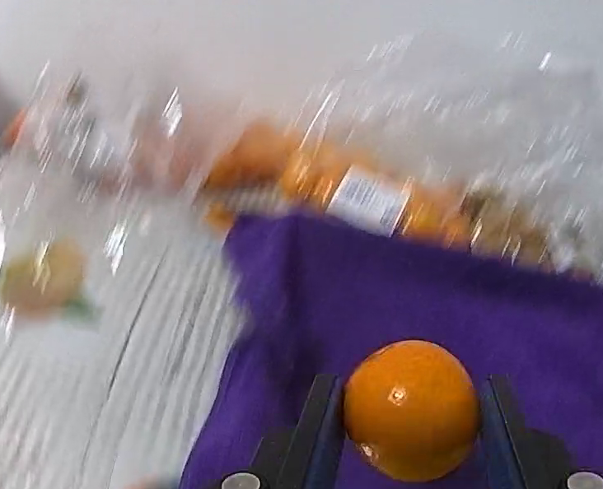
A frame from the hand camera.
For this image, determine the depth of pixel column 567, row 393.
Maybe 291 mm.
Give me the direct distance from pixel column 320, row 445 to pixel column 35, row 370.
Roughly 203 mm.
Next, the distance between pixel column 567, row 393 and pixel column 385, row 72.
About 302 mm, straight-line.
